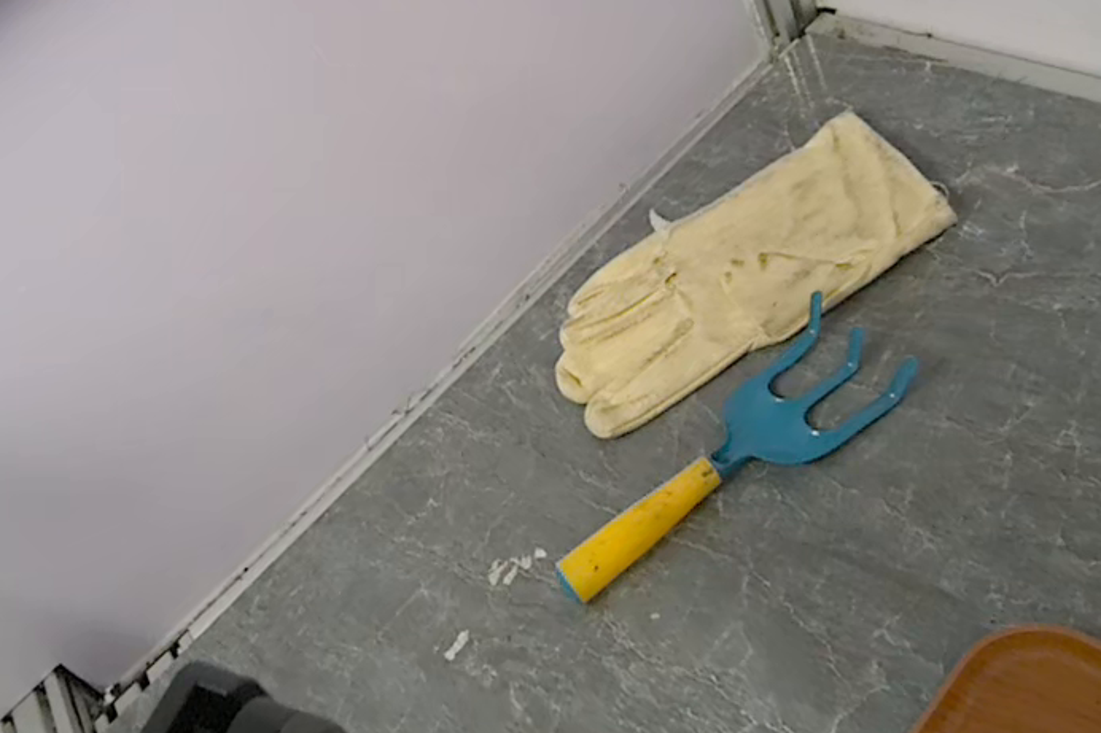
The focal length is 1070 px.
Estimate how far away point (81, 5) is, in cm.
59.7
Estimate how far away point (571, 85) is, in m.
0.77
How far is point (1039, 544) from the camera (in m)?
0.49
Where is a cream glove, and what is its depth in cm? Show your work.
Position in the image: (834, 212)
Edge pixels: (557, 381), (912, 166)
Span in pixels = √((912 − 557)² + (381 − 166)²) = 415 px
Real span ≈ 24.4 cm
Depth = focal length × real span / span in pixels = 1070 × 24.4 / 415 = 62.9 cm
